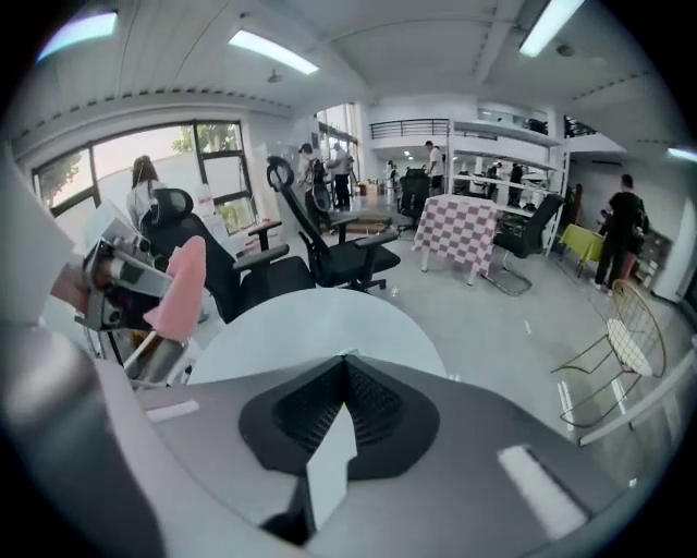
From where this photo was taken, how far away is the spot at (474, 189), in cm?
About 526.1 centimeters.
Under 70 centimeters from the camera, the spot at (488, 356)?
no
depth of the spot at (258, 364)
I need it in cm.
I'd say 28.0 centimeters.
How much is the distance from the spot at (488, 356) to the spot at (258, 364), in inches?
roughly 51.0 inches
